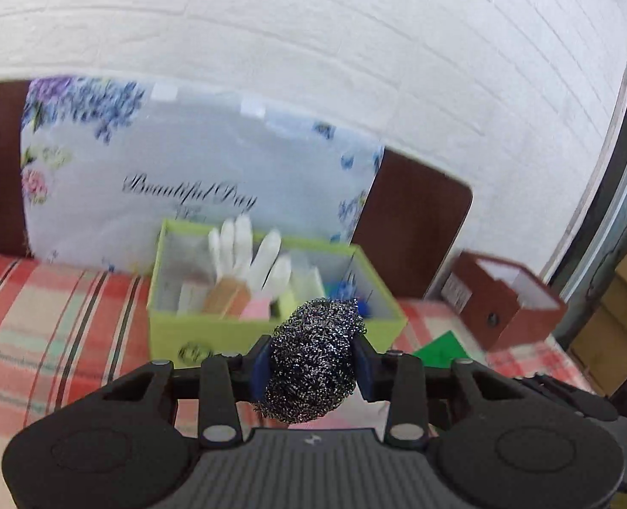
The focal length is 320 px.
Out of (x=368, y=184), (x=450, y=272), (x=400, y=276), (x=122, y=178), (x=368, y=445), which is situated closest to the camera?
(x=368, y=445)

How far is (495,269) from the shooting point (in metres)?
0.66

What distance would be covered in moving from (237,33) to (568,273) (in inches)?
46.54

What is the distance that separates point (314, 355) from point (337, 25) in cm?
38.7

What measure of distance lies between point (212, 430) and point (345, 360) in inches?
3.05

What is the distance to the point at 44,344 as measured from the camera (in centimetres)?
24.0

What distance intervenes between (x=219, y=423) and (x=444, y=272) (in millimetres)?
623

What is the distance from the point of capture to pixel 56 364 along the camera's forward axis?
23.1cm

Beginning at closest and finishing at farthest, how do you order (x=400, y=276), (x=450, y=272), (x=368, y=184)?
1. (x=368, y=184)
2. (x=400, y=276)
3. (x=450, y=272)

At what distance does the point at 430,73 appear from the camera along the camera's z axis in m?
0.39

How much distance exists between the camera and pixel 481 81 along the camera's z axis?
0.41 metres

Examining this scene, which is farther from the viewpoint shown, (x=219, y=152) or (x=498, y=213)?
(x=498, y=213)

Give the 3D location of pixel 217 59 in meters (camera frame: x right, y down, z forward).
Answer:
(-0.112, -0.232, 0.312)

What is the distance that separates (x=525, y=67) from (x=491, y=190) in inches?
10.25

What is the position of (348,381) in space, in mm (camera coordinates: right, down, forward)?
(15, 54, 128)

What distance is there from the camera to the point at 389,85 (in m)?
0.39

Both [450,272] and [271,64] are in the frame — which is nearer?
[271,64]

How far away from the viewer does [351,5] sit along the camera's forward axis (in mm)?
310

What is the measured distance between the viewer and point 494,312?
495 mm

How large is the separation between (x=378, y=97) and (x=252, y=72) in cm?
17.2

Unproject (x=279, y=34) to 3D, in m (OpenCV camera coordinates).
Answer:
(-0.040, -0.266, 0.315)

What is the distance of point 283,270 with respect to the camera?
0.38 m

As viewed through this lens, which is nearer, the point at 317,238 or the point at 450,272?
the point at 317,238
